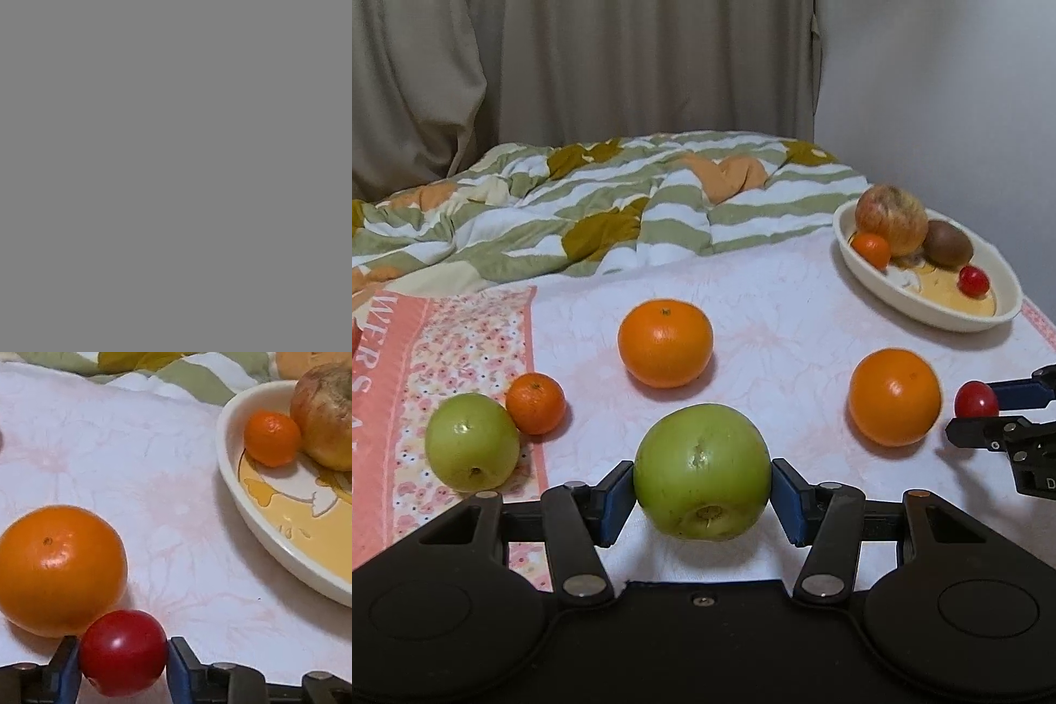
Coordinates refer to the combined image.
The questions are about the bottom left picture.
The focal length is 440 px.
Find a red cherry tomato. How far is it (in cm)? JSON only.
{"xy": [123, 653], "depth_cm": 13.3}
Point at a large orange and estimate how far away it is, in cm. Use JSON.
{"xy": [57, 577], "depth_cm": 16.9}
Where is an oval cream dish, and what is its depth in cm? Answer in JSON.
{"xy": [307, 562], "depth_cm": 18.7}
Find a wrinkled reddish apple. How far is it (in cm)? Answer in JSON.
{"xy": [342, 416], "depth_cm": 23.4}
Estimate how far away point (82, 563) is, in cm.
17.2
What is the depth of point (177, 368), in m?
0.621
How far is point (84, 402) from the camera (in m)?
0.318
